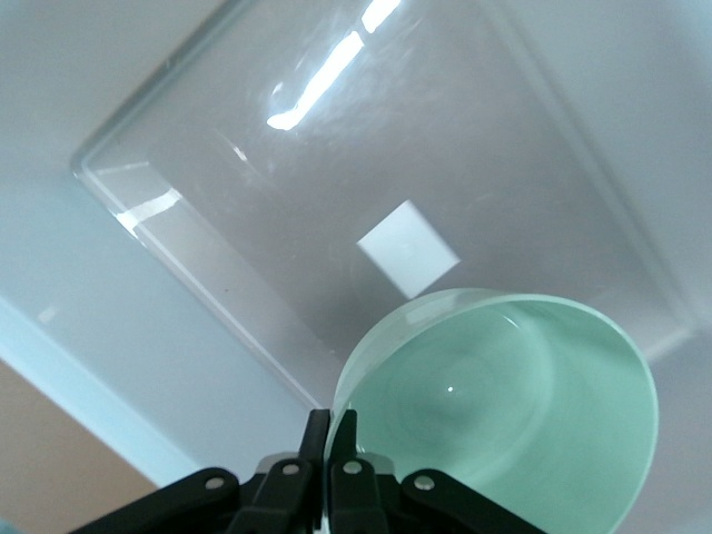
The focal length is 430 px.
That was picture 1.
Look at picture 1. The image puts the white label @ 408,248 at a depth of 9 inches.
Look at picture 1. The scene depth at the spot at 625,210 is 9 inches.
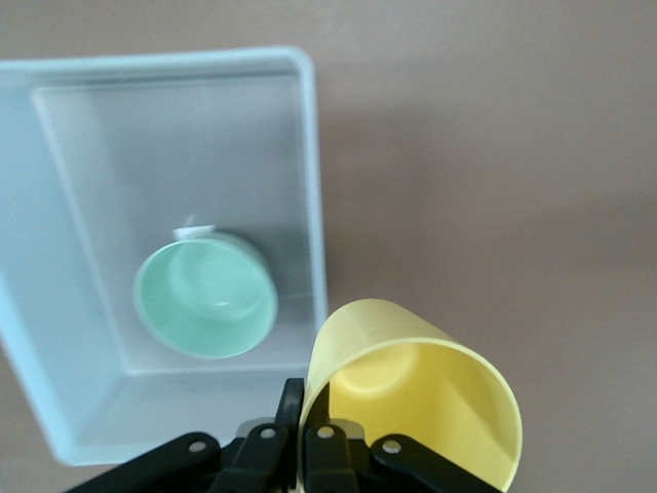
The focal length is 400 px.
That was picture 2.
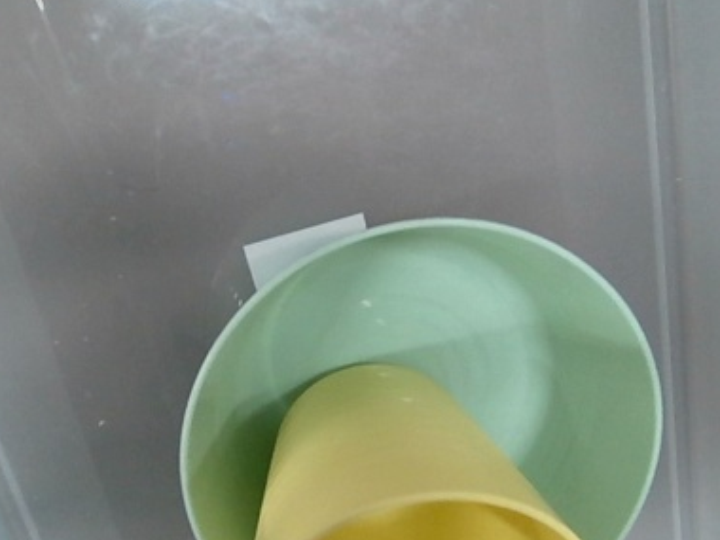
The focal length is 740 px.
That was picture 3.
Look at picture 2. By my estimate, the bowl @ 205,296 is 16 inches from the camera.
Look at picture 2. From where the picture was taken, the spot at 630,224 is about 15 inches away.
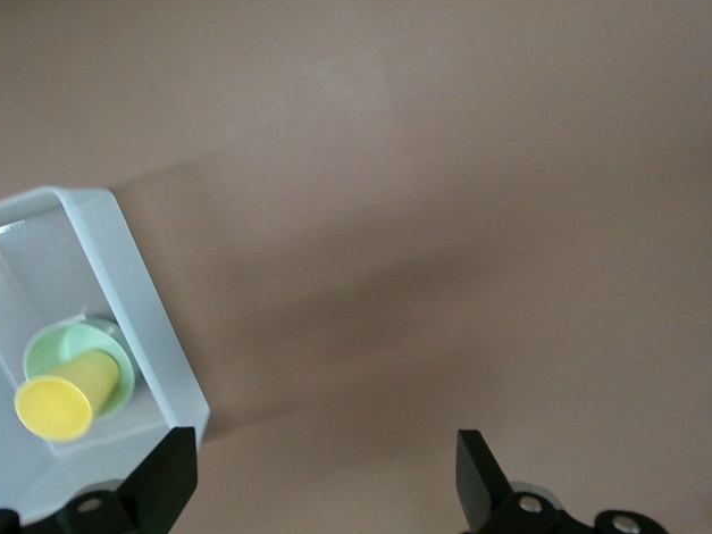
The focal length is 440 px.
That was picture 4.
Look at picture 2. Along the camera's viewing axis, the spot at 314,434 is 5 inches out.
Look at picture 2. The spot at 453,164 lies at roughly 14 inches from the camera.
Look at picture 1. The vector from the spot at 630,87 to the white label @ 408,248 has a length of 5 inches.
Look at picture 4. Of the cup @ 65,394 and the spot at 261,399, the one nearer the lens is the cup @ 65,394.
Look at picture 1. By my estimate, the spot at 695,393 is 10 inches from the camera.
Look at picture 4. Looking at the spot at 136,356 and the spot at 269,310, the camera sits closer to the spot at 136,356.
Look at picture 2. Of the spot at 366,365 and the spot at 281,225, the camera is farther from the spot at 281,225.
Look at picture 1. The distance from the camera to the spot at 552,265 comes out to 9 inches.
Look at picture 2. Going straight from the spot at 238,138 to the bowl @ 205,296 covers 6 inches.
